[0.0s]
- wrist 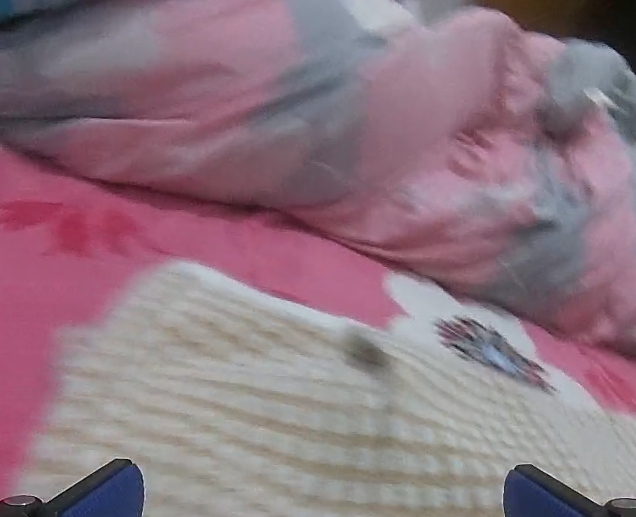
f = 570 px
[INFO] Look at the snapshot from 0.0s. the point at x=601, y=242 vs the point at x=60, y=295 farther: point at x=601, y=242
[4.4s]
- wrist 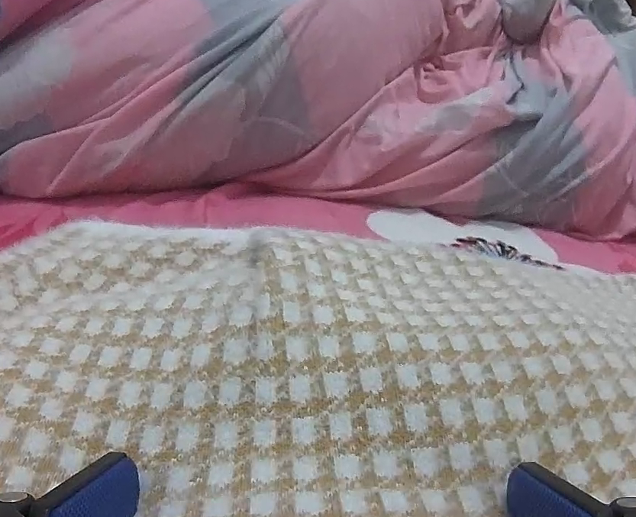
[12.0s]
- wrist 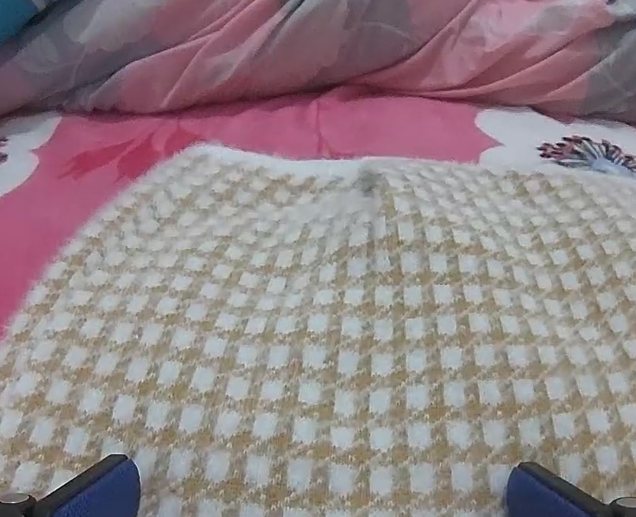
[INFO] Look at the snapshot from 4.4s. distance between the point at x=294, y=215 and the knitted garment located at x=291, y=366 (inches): 14.1
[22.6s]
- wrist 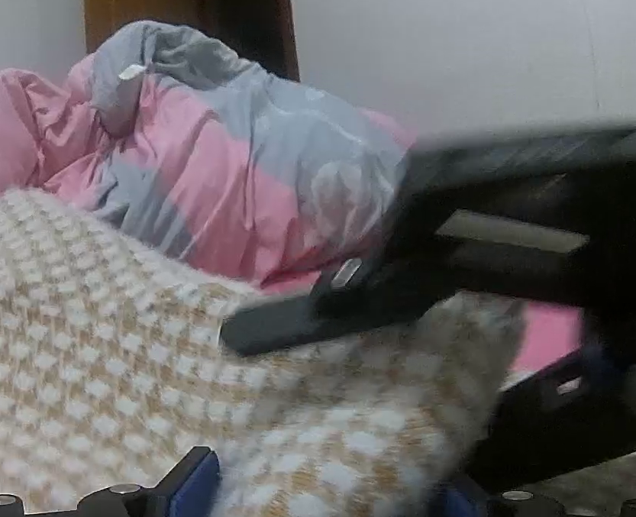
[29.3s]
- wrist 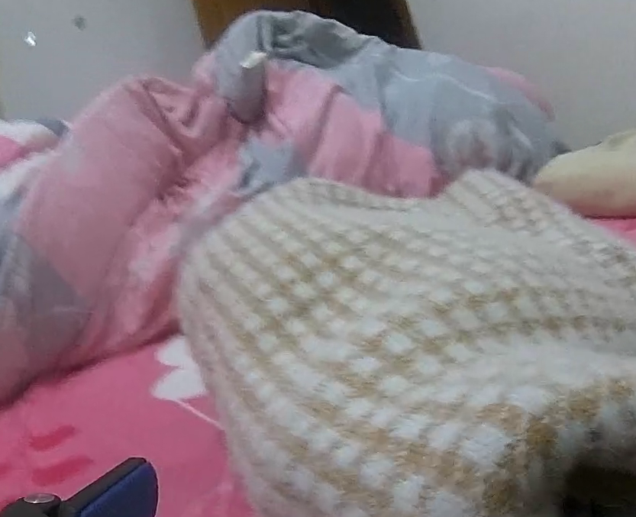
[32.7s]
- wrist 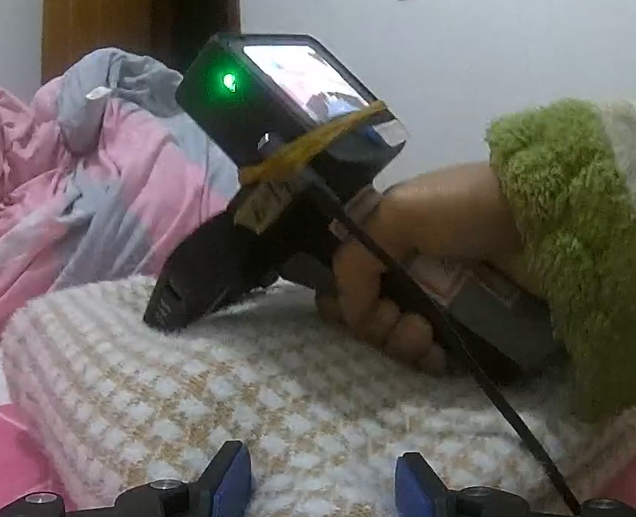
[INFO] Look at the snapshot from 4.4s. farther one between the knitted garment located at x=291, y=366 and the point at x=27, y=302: point at x=27, y=302
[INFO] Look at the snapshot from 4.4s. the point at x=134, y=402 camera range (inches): 6.2
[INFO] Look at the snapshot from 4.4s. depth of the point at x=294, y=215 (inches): 20.7
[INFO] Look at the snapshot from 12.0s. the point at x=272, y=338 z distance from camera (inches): 7.4
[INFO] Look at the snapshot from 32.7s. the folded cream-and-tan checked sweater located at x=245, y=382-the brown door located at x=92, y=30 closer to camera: folded cream-and-tan checked sweater
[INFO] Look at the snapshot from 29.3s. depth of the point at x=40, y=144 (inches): 29.1
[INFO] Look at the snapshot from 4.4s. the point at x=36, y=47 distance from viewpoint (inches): 18.4
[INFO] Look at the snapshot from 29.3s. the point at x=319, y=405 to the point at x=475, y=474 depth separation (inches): 2.2
